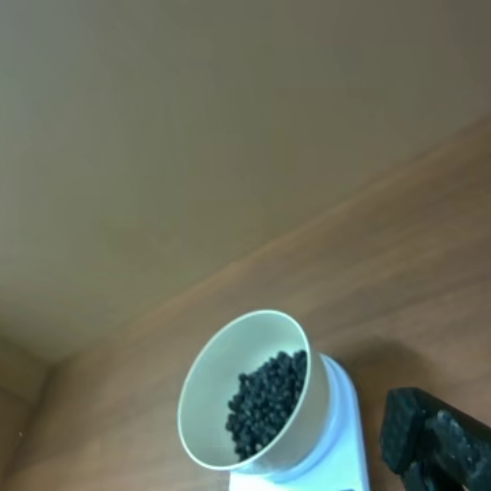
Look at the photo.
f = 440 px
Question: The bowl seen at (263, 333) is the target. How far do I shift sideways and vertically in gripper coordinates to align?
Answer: 3.5 inches to the right / 8.9 inches down.

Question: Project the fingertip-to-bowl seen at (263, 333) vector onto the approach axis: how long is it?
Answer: 13.3 inches.

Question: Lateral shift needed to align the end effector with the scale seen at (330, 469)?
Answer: 5.2 inches to the right.

